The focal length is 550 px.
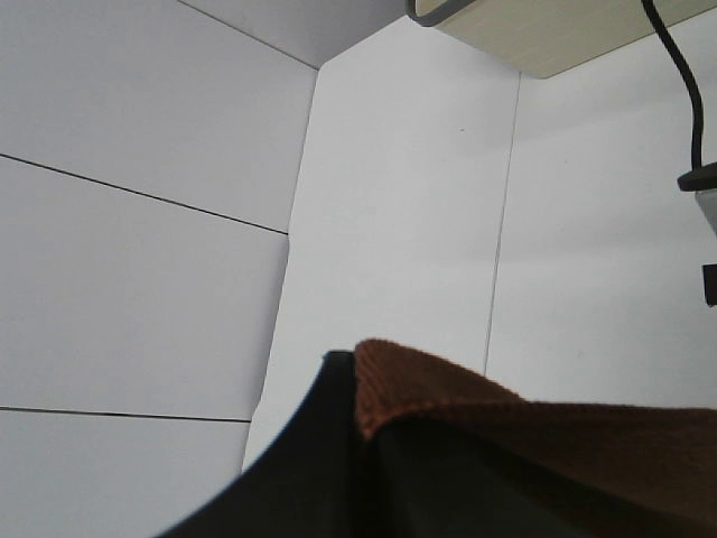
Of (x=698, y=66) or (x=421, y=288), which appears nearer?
(x=698, y=66)

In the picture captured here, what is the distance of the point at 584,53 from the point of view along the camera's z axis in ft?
2.22

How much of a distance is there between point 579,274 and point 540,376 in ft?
0.41

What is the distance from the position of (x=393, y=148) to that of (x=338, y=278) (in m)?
0.26

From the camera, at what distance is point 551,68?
2.352ft

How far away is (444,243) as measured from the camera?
0.82 metres

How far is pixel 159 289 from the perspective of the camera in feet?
3.35

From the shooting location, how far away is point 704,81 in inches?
22.37

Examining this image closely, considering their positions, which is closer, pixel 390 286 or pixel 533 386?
pixel 533 386

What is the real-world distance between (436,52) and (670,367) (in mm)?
630

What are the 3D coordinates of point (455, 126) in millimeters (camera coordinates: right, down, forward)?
(155, -185, 864)

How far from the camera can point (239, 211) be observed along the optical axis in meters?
1.13

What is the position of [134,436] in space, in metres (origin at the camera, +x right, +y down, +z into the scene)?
(-0.390, 0.338, 0.984)

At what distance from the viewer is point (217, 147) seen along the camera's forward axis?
3.618ft

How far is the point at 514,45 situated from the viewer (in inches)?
26.44

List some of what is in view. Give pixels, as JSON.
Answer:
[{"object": "towel", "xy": [538, 430]}]

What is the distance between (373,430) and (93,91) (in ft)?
3.39

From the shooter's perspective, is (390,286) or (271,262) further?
(271,262)
